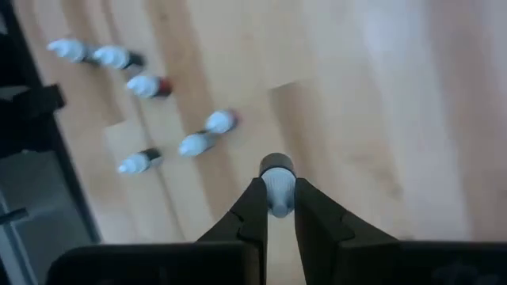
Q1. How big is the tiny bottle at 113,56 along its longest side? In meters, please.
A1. approx. 0.044 m

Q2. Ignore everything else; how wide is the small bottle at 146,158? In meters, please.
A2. approx. 0.017 m

